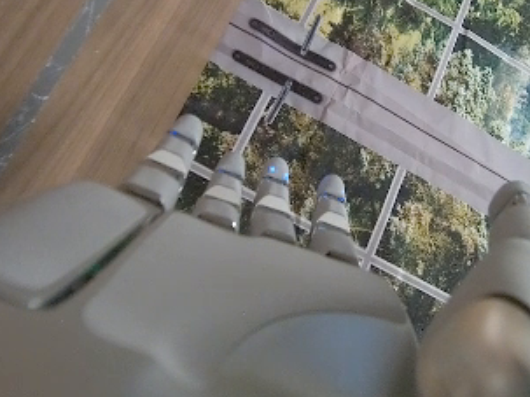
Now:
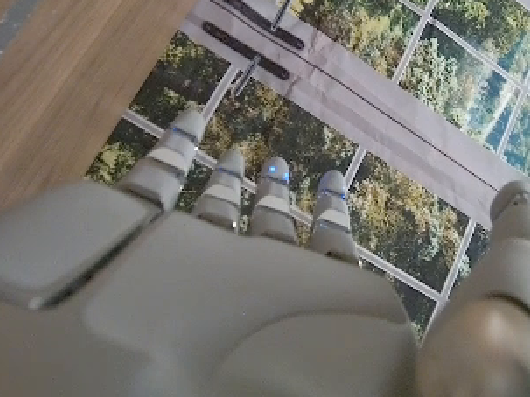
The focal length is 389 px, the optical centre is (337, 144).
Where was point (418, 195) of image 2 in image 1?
[464, 213]
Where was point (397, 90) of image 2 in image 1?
[434, 105]
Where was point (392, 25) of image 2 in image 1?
[423, 39]
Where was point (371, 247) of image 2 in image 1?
[418, 273]
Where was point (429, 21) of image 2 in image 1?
[461, 32]
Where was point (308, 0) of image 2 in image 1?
[337, 21]
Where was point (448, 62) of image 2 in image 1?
[484, 72]
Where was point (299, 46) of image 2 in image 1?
[331, 67]
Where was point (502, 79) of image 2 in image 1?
out of view
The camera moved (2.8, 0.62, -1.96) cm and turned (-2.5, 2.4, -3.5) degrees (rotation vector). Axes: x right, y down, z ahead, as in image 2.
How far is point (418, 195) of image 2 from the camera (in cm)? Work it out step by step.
Match in image 1: (464, 213)
Lens distortion: small, but non-square pixels can throw off triangulation
Depth by eye ≈ 55.4 cm
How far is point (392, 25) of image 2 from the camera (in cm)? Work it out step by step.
Match in image 1: (423, 39)
Lens distortion: small, but non-square pixels can throw off triangulation
Depth by eye ≈ 57.1 cm
